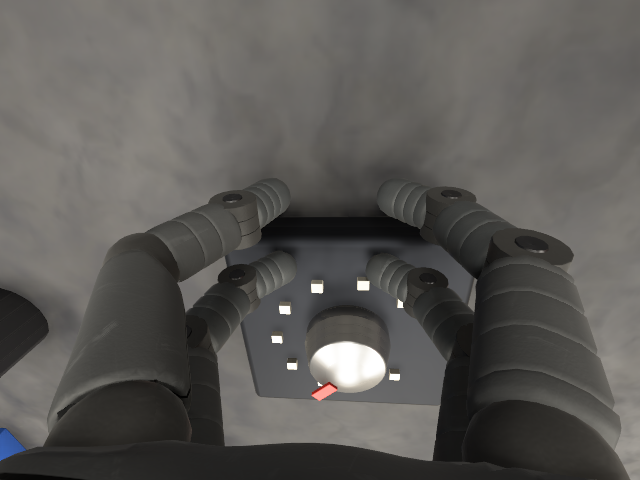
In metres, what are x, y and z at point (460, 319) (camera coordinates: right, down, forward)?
(0.048, 0.027, 0.103)

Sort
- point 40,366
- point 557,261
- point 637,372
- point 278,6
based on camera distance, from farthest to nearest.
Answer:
1. point 40,366
2. point 637,372
3. point 278,6
4. point 557,261

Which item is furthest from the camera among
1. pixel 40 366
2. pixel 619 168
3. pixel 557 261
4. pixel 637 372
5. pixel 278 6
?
pixel 40 366

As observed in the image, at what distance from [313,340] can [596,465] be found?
13.1 cm

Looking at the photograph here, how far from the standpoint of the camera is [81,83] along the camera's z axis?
0.488 ft

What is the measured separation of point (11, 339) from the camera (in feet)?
0.69

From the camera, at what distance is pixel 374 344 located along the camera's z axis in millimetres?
151

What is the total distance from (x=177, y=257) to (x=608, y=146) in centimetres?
19.3

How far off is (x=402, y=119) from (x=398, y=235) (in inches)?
2.19

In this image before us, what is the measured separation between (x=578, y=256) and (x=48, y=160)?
0.30m

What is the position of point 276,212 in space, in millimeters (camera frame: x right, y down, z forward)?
(-17, -11, 117)

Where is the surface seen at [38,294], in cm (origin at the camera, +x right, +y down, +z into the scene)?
(-20.7, 4.0, 22.2)

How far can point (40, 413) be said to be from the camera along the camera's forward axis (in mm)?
303

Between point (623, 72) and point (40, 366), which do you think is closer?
point (623, 72)

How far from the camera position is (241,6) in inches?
5.07

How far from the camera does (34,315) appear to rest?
0.23 m

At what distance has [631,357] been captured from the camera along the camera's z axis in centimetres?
20.7

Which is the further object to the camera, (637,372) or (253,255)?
(637,372)

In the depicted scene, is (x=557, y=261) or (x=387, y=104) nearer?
(x=557, y=261)

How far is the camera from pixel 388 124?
0.15 metres

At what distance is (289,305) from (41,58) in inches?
6.70

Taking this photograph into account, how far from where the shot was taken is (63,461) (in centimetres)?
3.2

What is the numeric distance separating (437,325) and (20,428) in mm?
452
